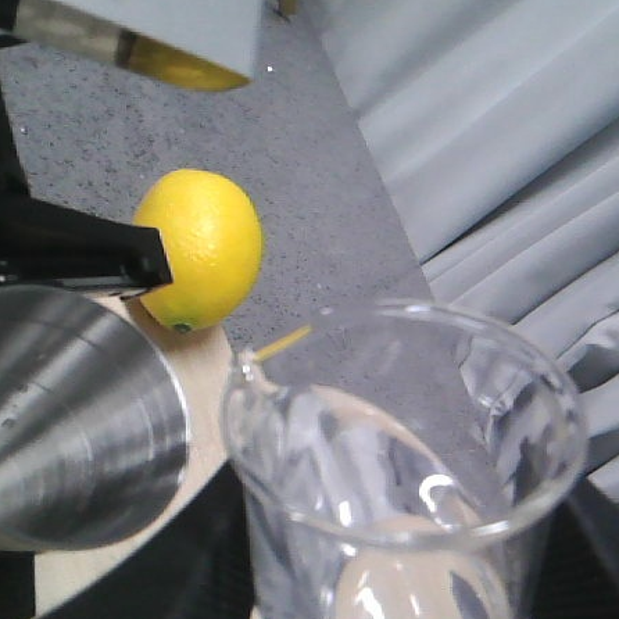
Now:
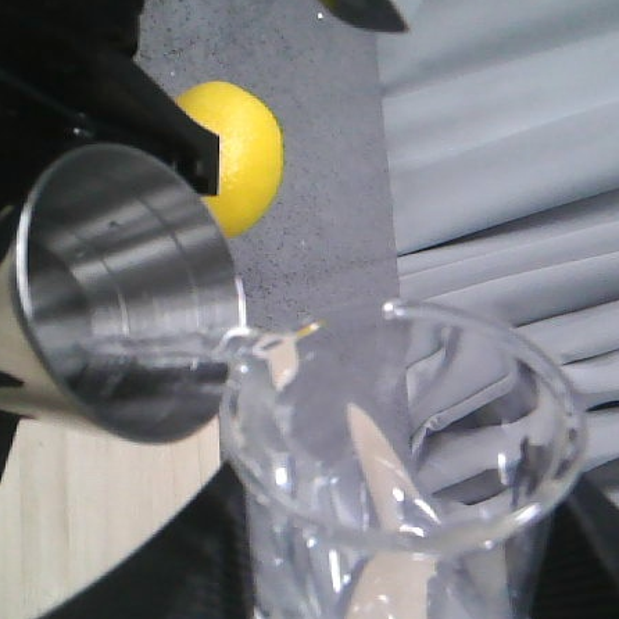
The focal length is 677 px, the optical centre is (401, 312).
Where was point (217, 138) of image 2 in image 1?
[155, 231]
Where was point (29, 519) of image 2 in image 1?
out of view
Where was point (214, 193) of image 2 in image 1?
[169, 281]
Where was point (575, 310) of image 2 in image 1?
[607, 256]
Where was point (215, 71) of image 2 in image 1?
[182, 159]
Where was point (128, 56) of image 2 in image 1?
[23, 194]
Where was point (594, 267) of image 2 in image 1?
[611, 208]
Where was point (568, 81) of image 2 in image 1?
[526, 38]
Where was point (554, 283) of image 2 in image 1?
[577, 238]
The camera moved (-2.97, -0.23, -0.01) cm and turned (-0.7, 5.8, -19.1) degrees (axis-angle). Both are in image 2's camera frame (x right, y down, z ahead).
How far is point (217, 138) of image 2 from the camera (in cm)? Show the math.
In image 1: (155, 231)
Lens distortion: small
With the camera's turn undone = (155, 231) rotated by (0.7, -5.8, 19.1) degrees = (119, 128)
Shift in x = 119 − 217 = -98 px
Pixels from centre = 119 − 401 = -282 px
Depth = (focal length × move right − pixels from centre × move ahead) / shift = (677 × (-2.97) − (-282) × (-0.01)) / (-98) = (-2010.69 − 2.82) / (-98) = -2013.51 / (-98) = 20.5 cm
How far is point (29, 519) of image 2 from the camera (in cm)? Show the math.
In image 1: out of view, so can't triangulate
Depth by eye ≈ 24.9 cm
